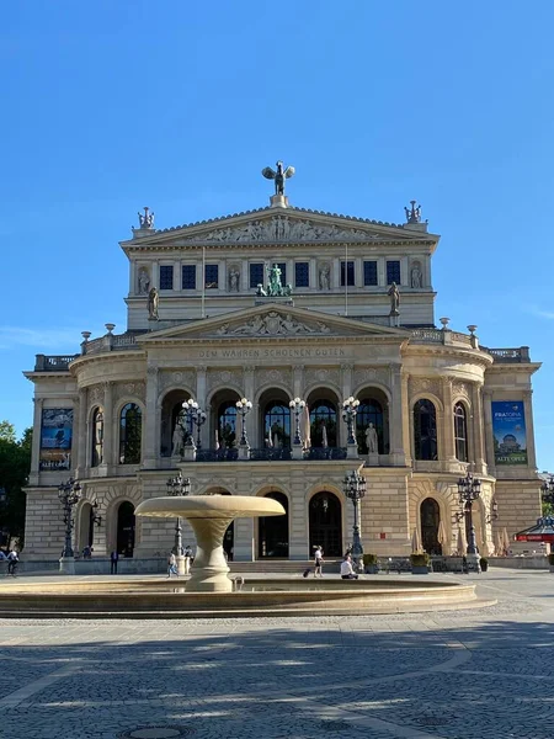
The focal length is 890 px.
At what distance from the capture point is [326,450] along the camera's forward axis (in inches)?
2039

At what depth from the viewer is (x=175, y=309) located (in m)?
64.7

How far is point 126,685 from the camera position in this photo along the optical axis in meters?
12.1

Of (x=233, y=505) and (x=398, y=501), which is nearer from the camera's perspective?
(x=233, y=505)

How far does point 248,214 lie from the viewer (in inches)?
2534

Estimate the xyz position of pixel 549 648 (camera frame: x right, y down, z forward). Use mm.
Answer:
(4753, 4860, 15586)

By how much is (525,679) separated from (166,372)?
4576 cm

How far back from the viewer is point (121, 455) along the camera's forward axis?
2338 inches

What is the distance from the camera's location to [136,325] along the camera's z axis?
2574 inches

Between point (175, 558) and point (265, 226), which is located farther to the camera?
point (265, 226)

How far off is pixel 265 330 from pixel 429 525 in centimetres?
1652

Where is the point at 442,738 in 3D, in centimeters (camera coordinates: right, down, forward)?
(167, 371, 900)

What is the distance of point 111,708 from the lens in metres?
10.7

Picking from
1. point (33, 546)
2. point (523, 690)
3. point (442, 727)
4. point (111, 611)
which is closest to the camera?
point (442, 727)

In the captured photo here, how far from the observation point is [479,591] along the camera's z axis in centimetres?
3047

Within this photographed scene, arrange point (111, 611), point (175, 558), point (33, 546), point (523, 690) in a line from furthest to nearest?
point (33, 546) > point (175, 558) > point (111, 611) > point (523, 690)

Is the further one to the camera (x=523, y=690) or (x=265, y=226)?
(x=265, y=226)

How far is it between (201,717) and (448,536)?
48050mm

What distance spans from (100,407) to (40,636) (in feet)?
142

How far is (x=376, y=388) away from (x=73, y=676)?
45793mm

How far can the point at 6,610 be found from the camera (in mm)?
21328

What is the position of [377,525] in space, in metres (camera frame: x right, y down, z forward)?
(5.88, 9.13, 52.41)

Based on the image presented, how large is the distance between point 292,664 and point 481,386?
164 feet
